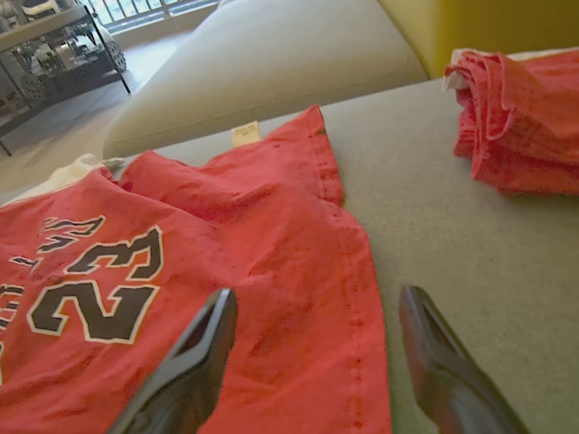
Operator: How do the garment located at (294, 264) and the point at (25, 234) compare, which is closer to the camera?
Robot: garment located at (294, 264)
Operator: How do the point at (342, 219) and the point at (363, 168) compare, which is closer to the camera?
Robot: point at (342, 219)
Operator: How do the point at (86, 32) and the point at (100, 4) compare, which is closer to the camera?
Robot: point at (86, 32)
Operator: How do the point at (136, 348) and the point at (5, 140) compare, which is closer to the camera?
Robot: point at (136, 348)
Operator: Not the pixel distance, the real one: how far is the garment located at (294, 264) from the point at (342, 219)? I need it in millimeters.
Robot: 43
